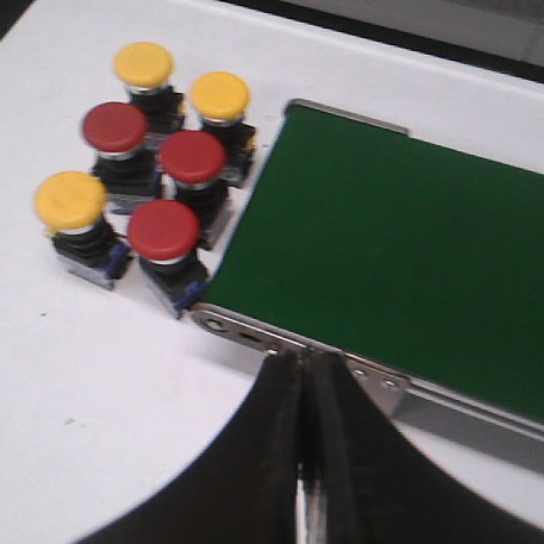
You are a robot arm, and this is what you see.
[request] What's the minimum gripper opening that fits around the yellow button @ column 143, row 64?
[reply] 3.6 cm
